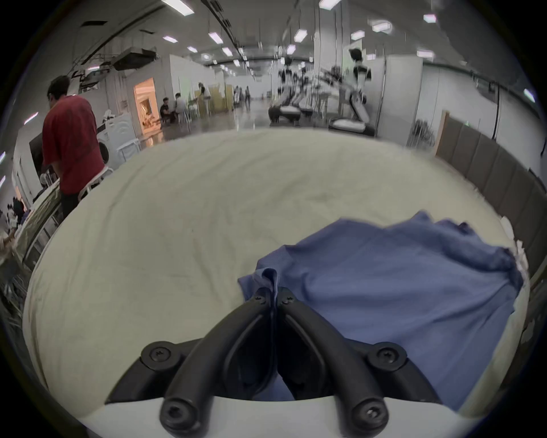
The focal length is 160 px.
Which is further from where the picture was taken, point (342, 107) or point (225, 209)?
point (342, 107)

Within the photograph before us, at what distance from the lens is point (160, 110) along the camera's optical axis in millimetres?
4259

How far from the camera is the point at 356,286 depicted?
14.0 centimetres

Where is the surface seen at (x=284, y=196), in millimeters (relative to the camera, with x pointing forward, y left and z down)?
(267, -18, -39)

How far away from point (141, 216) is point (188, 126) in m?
5.68

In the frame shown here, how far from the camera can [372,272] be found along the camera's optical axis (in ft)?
0.50

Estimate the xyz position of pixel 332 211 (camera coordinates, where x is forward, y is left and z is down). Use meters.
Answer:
(0.238, -0.090, -0.012)

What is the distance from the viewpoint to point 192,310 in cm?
12.8

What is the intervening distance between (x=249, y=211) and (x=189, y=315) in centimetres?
16.1

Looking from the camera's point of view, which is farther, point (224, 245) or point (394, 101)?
point (394, 101)

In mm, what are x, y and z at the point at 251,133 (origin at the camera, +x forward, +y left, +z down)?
(642, 98, -380)

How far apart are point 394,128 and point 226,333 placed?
3.44m

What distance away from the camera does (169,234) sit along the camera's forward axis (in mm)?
201

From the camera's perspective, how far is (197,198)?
0.27m

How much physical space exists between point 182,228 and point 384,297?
269 mm

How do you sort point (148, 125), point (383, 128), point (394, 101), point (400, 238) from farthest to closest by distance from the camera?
point (148, 125) > point (383, 128) > point (394, 101) > point (400, 238)

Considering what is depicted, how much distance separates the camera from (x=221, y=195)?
270 millimetres

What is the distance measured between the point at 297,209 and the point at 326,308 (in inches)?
5.77

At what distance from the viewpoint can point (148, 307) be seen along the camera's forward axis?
0.399 feet

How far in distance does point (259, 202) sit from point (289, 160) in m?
0.19

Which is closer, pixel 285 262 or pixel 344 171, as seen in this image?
pixel 285 262

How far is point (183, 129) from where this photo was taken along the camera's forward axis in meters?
3.98

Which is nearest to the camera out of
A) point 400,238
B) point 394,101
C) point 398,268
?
point 398,268
